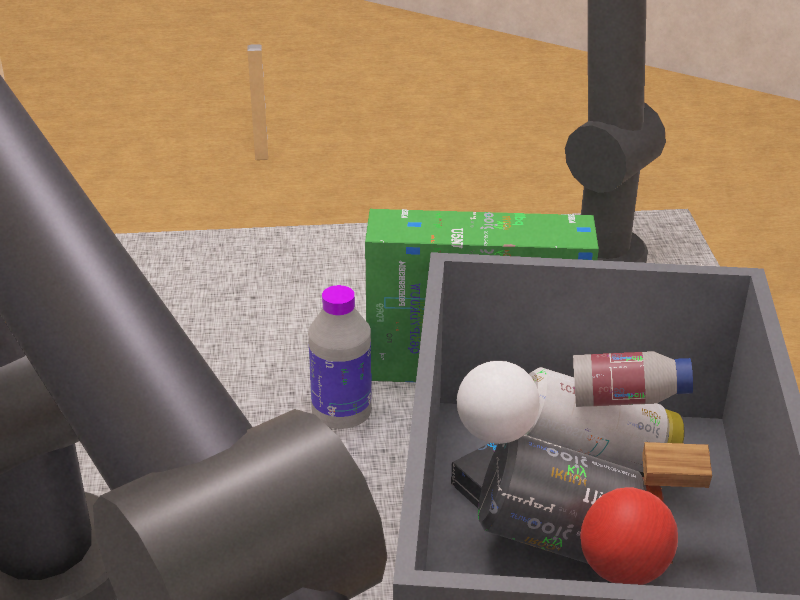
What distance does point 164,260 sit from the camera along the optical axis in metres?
1.427

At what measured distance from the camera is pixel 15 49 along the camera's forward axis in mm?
3844

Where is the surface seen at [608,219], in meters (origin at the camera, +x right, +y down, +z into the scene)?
(0.227, -0.088, 1.341)

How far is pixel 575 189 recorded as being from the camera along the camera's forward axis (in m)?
3.144

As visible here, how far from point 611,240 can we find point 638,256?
0.135 feet

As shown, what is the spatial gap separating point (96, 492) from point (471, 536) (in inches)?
13.40

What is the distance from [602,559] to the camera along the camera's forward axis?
91.8 cm

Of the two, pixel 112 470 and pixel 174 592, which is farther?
pixel 112 470

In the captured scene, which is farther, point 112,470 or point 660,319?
point 660,319

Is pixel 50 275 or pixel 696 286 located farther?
pixel 696 286

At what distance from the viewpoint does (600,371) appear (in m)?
1.036

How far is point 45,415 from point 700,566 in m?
0.549

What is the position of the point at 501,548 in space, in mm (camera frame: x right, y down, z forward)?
(87, 213, 1055)

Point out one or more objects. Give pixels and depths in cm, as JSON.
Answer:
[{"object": "jar", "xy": [547, 493], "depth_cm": 97.6}, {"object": "bottle", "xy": [340, 361], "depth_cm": 113.9}]

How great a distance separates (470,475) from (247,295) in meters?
0.398

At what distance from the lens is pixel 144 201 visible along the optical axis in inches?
121.44

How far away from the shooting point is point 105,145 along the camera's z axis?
3.327 meters

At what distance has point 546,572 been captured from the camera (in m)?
1.033
